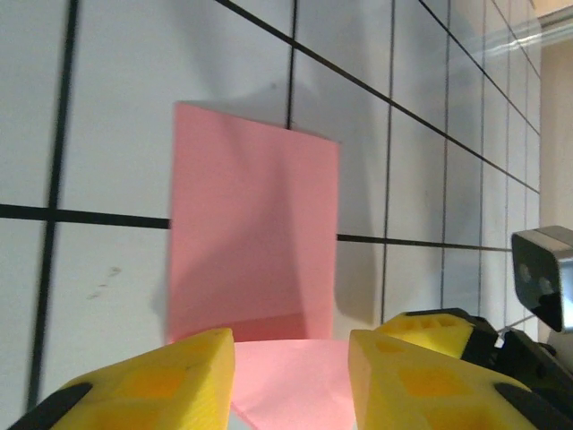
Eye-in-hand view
The gripper must shift which way to line up with the paper @ (255,233), left or right?
=> Left.
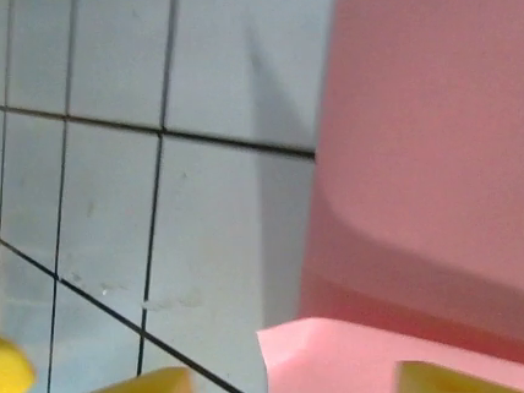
The gripper must shift which way to line up with the paper @ (490,135), left or right?
=> Right.
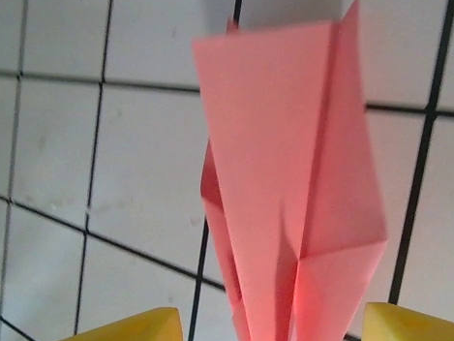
The gripper must shift which way to line up with the paper plane @ (290,200), left or right?
=> Right.
